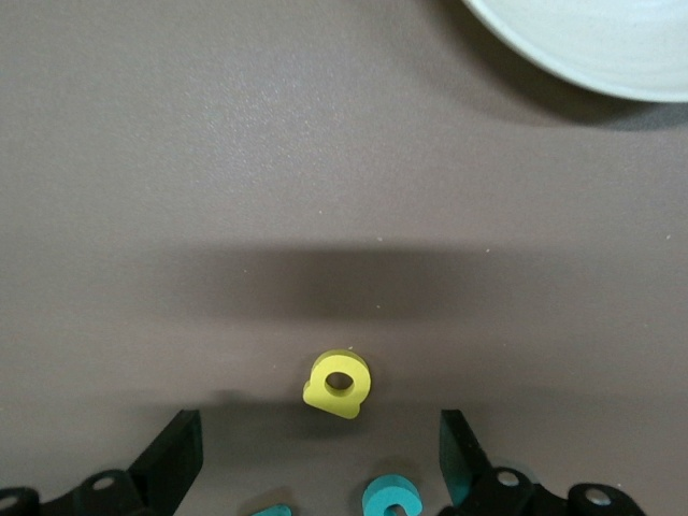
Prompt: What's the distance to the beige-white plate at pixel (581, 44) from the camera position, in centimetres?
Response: 14.7 centimetres

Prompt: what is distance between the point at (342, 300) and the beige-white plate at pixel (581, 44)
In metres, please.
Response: 0.128 metres

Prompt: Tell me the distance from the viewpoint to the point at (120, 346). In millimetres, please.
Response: 168 millimetres

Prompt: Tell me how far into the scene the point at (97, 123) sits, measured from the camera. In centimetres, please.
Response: 15.4 centimetres

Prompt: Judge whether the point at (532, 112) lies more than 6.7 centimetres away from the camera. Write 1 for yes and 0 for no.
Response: 1

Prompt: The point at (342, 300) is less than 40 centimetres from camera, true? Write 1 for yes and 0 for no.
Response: 1

